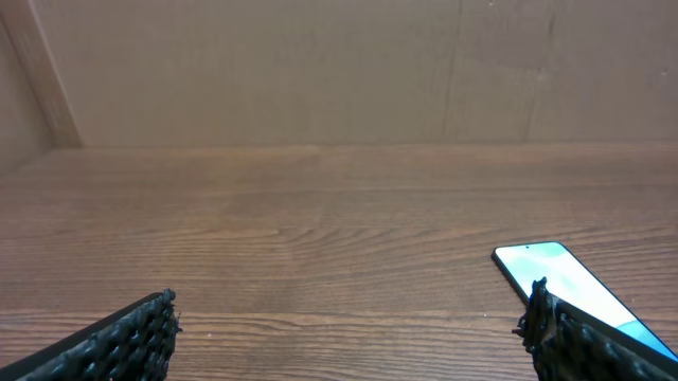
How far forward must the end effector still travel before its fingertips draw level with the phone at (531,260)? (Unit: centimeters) 20.0 centimeters
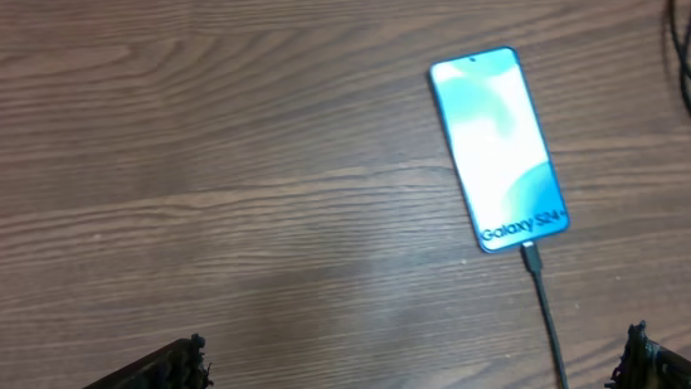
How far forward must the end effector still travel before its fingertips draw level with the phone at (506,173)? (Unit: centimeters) 23.5 centimeters
